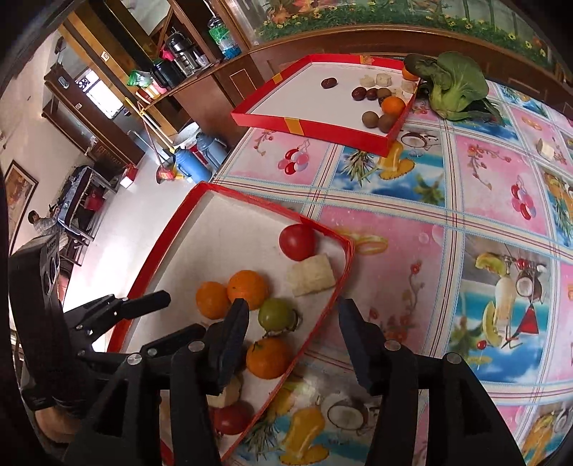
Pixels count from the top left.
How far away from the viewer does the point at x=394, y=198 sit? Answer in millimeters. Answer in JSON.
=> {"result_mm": 198}
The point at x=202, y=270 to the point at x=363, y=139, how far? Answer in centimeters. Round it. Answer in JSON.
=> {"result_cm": 23}
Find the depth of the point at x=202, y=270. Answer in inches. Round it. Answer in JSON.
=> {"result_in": 9}
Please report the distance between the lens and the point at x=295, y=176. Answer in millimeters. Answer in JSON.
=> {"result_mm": 253}
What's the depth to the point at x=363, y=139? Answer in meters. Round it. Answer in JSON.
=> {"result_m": 0.22}
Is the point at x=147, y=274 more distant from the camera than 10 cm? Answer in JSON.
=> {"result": true}
